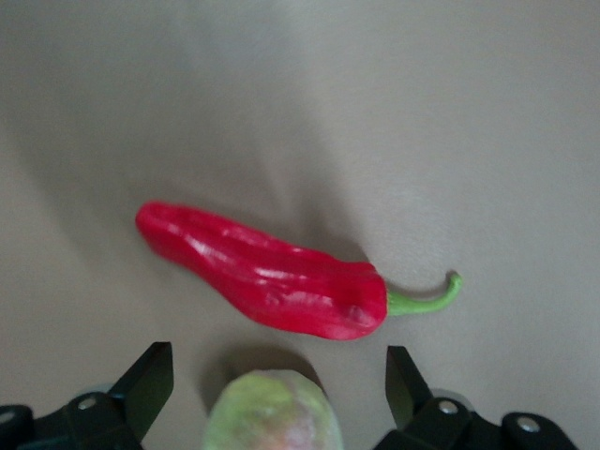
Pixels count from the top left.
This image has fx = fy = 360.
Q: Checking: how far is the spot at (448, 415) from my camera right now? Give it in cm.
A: 10.1 cm
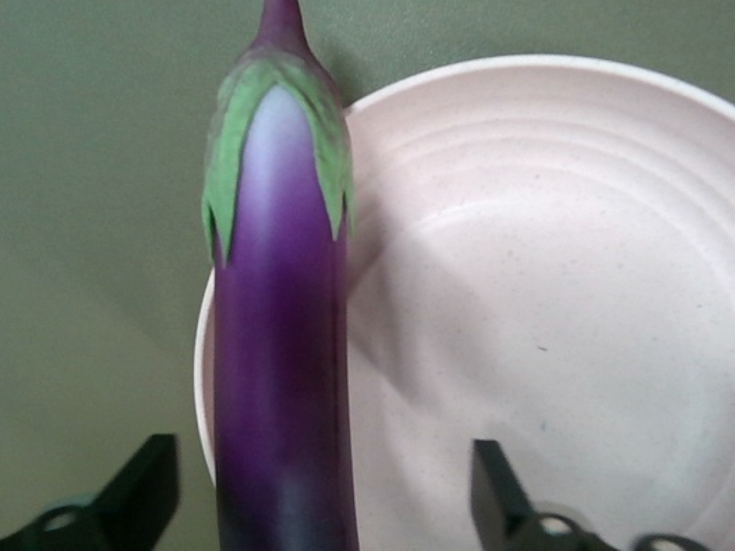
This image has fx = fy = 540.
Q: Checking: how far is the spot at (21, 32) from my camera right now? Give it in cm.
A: 20.7 cm
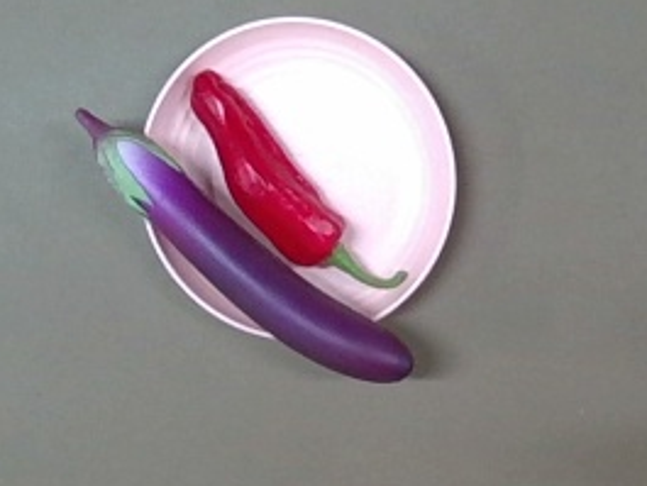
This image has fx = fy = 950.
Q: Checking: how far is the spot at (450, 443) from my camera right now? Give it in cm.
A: 61.7 cm
